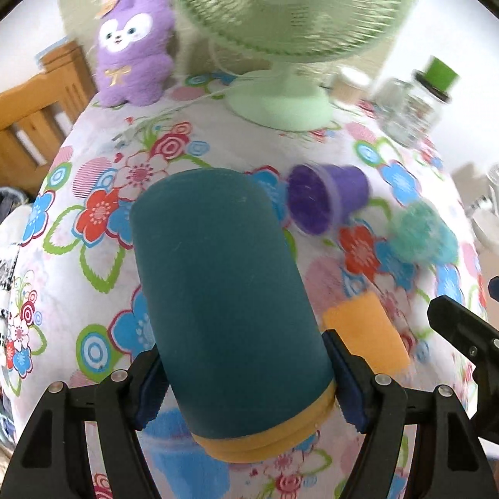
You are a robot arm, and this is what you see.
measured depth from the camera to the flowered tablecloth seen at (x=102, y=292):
20.4 cm
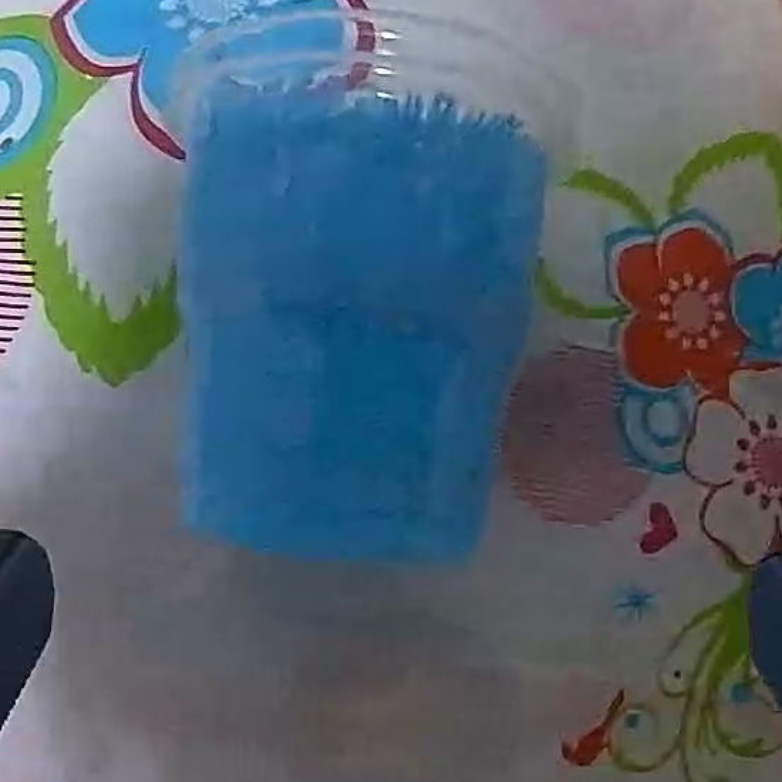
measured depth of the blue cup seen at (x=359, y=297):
13.0 cm
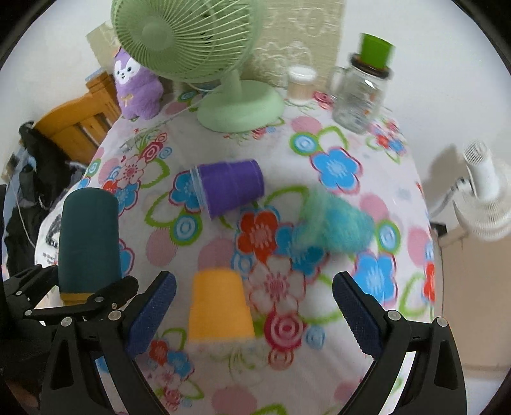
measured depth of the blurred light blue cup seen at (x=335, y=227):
18.3 cm
